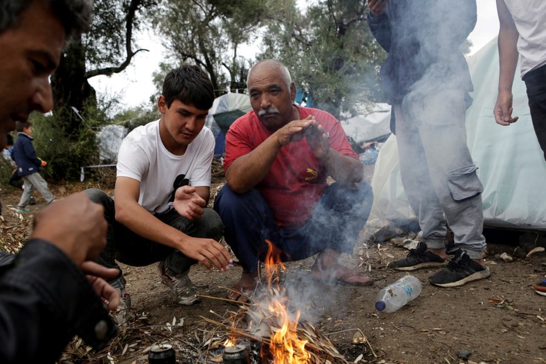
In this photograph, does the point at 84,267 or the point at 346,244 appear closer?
the point at 84,267

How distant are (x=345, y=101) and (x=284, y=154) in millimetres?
7260

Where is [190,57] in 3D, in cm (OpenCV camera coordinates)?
(-424, -638, 2025)

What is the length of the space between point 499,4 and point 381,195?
8.72ft

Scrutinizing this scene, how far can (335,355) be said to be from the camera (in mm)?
2127

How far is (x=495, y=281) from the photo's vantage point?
322cm

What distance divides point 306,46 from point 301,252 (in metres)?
9.43

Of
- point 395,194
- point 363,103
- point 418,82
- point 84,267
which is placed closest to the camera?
point 84,267

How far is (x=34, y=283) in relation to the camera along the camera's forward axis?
96 centimetres

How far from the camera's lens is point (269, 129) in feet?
11.4

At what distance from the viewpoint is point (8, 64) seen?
1124 millimetres

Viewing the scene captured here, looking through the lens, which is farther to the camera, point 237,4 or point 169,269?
point 237,4

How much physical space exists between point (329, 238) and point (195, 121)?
154 cm

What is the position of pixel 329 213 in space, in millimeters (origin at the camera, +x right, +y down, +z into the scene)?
(508, 285, 3553)

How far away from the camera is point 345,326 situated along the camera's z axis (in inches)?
106

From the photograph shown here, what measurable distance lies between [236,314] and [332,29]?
11.3 metres

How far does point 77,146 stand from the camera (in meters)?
11.3

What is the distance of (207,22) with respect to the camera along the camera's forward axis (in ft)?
62.1

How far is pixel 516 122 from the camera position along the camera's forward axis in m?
4.19

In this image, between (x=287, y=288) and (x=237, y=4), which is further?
(x=237, y=4)

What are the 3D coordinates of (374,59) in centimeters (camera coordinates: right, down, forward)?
(312, -376, 1220)

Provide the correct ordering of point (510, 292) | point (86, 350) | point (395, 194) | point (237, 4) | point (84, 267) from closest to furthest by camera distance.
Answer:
point (84, 267)
point (86, 350)
point (510, 292)
point (395, 194)
point (237, 4)

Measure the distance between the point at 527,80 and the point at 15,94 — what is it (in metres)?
3.11
